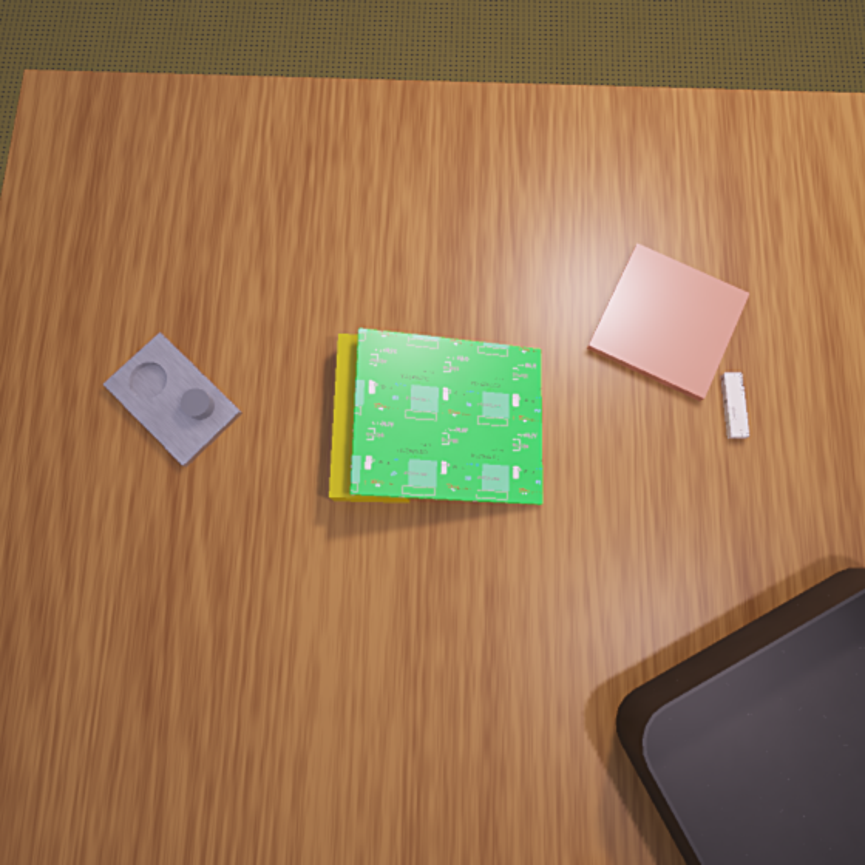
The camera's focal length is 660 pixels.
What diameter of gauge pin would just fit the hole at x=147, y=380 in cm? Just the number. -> 3.2
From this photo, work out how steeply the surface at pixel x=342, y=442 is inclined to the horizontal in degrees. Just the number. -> 0
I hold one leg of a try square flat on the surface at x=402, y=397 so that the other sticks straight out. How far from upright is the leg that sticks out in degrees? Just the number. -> 15
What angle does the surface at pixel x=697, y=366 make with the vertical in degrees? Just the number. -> 90
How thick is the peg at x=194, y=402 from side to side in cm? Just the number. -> 2.4
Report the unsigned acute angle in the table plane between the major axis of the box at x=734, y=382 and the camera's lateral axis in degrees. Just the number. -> 89
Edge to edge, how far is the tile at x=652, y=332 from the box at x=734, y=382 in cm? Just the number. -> 0.7
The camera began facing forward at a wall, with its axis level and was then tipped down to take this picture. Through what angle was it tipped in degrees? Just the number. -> 78
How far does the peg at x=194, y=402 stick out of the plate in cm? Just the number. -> 1.4
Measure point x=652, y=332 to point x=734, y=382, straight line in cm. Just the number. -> 7.9
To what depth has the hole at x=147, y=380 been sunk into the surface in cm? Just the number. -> 0.8
